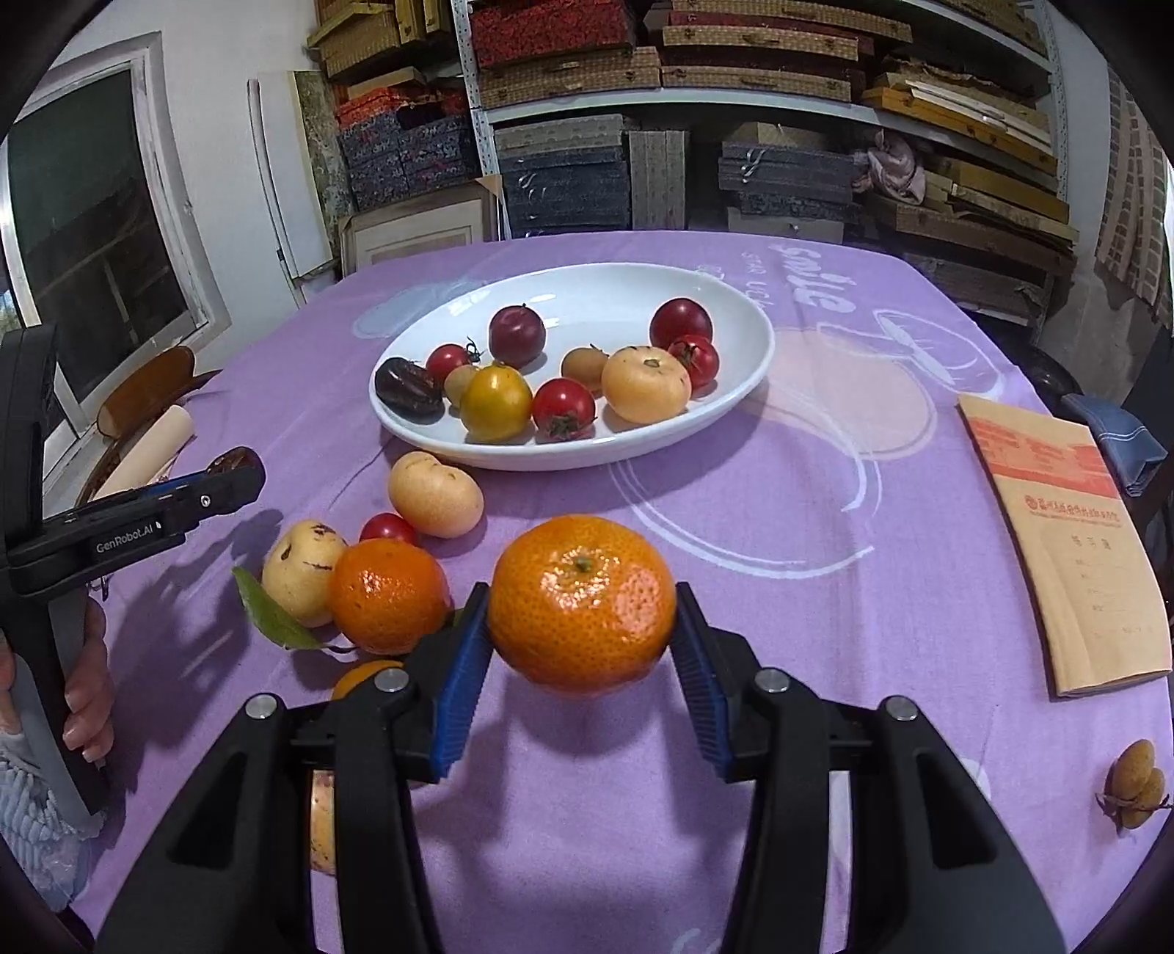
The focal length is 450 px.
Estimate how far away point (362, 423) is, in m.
0.291
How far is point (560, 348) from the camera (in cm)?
31.4
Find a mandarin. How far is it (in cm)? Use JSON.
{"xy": [582, 604], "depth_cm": 9.6}
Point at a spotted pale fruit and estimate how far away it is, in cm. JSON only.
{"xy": [303, 562], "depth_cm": 15.5}
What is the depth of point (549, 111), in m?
0.978
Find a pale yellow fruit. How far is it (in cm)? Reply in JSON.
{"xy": [435, 494], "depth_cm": 17.8}
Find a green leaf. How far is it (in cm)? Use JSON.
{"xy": [272, 617], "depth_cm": 13.5}
